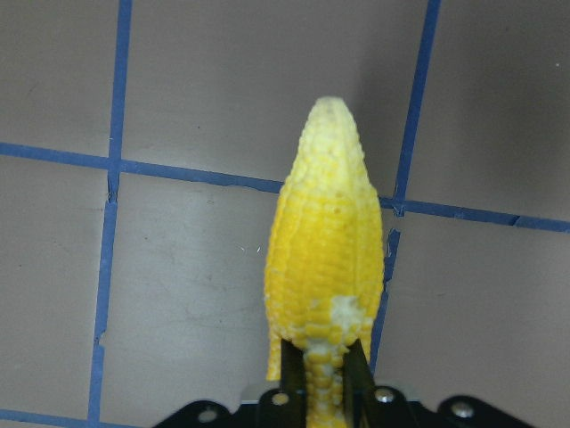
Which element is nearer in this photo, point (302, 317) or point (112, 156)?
point (302, 317)

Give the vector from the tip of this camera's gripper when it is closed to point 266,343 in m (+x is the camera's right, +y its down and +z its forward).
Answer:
(-0.031, 0.056, 0.207)

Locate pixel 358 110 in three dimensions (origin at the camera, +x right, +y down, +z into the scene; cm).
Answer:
(5.8, -8.6, 33.8)

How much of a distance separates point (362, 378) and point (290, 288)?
3.8cm

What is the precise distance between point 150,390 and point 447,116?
351 millimetres

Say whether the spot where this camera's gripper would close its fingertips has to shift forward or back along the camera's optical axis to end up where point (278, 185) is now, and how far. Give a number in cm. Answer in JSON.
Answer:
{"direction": "forward", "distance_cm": 18.6}

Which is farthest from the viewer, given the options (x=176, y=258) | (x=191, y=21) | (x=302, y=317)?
(x=176, y=258)

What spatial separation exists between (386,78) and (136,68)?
0.201 meters

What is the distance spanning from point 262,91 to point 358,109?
0.262 ft

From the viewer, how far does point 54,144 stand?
338 mm

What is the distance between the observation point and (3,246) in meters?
0.350

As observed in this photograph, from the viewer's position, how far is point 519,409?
0.383 metres

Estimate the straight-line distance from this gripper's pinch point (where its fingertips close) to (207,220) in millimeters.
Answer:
213

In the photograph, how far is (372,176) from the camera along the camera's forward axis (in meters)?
0.347

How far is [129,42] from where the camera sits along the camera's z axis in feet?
1.071

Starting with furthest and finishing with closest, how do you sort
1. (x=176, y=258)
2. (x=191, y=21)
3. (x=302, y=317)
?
(x=176, y=258) > (x=191, y=21) > (x=302, y=317)

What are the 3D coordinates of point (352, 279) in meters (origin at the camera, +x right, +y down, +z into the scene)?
(0.023, 0.022, 0.145)

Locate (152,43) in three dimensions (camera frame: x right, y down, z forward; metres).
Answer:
(-0.107, -0.136, 0.327)

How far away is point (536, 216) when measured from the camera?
0.355 meters

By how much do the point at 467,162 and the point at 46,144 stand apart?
0.348 meters

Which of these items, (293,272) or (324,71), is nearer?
(293,272)

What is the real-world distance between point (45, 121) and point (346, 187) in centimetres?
29.4

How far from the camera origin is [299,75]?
13.12 inches

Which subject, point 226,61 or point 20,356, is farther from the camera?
point 20,356

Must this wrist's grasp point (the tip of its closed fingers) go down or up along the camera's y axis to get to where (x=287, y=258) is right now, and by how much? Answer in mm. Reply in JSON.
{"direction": "up", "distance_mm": 42}

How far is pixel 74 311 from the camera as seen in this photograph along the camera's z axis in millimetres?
360

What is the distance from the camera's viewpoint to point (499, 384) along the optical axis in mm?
379
